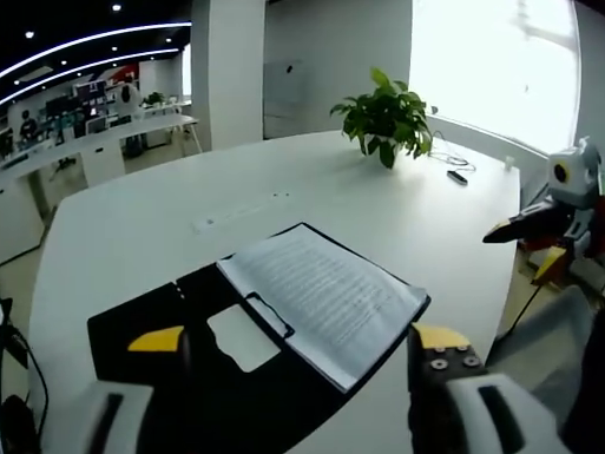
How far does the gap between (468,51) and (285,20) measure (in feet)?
8.309

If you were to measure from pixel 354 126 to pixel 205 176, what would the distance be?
1.889 feet

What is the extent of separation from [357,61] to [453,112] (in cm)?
119.5

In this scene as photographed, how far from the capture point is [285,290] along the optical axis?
14.65 inches

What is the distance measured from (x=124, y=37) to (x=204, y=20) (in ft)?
14.039

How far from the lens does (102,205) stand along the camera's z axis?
60.2cm

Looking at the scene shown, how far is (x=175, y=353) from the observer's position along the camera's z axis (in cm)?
7.7

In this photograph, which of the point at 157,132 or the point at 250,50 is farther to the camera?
the point at 157,132

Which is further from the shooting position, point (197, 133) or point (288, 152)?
point (197, 133)

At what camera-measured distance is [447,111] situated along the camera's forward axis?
6.315 ft

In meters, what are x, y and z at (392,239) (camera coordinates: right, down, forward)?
(0.195, 0.029, 0.516)

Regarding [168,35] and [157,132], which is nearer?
[157,132]

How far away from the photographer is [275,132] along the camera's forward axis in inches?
143.47

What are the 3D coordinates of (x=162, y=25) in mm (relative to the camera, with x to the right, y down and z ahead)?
(-2786, -3967, 3091)

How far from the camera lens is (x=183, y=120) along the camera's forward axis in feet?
6.896

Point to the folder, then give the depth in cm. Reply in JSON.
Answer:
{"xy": [142, 324], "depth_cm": 30.0}

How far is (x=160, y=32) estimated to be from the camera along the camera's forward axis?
4100 mm

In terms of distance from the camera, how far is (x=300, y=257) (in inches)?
17.41
